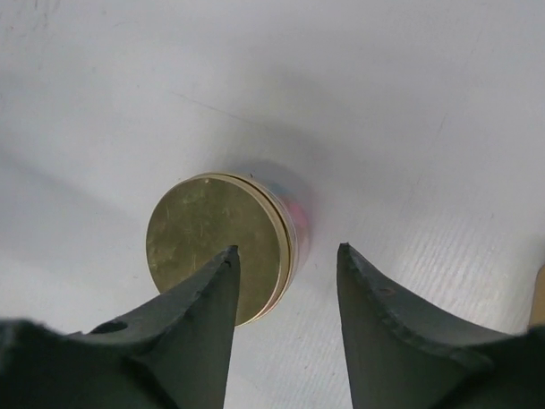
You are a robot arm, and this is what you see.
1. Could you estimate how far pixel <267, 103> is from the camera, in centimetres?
26.7 cm
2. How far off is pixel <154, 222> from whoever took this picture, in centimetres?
21.8 cm
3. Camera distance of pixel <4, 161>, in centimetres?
33.0 cm
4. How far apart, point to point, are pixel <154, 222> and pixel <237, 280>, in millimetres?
100 mm
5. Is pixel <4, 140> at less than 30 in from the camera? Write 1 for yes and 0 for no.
1
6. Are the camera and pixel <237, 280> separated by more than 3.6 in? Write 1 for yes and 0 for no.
1
